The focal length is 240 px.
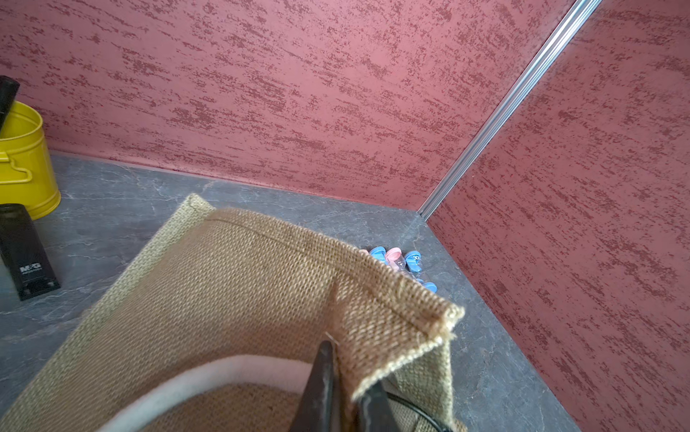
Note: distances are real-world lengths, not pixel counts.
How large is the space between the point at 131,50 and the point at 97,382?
1.482 ft

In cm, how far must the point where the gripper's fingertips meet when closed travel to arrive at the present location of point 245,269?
7.4

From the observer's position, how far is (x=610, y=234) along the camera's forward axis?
1.752ft

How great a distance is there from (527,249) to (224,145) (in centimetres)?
80.1

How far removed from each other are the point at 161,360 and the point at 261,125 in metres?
0.47

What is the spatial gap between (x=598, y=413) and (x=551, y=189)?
475mm

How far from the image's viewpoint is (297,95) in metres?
0.50

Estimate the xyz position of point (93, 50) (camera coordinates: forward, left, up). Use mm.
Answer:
(364, 373, 230)

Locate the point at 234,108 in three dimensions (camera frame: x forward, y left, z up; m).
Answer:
(0.478, 0.212, 0.196)

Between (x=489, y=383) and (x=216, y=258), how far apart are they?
0.57m

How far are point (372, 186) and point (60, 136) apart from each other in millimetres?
672

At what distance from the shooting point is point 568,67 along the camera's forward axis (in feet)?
2.04

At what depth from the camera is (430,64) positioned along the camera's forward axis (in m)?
0.56

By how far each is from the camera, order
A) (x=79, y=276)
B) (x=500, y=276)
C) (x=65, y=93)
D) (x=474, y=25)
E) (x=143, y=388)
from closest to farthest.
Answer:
1. (x=143, y=388)
2. (x=79, y=276)
3. (x=65, y=93)
4. (x=474, y=25)
5. (x=500, y=276)

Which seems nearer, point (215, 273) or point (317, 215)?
point (215, 273)

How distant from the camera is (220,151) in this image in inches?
20.65

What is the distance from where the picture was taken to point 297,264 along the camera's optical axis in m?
0.13

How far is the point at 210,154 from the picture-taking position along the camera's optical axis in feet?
1.71

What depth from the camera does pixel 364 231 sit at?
0.65 m

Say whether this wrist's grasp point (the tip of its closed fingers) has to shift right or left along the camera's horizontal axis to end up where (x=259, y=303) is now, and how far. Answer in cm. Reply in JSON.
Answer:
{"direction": "left", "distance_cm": 4.3}

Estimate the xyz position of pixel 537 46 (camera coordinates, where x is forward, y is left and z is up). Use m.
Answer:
(0.640, -0.517, 0.416)

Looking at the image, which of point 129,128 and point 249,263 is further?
point 129,128

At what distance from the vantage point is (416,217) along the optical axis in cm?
85.4

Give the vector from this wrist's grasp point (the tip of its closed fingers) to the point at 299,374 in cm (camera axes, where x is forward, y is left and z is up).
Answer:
(0.2, 1.6, -0.8)

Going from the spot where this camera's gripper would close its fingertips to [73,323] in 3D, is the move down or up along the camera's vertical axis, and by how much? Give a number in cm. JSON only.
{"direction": "down", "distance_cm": 6.1}

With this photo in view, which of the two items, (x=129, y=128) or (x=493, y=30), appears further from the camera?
(x=493, y=30)

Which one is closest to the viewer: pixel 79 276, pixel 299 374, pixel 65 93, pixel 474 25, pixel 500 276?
pixel 299 374
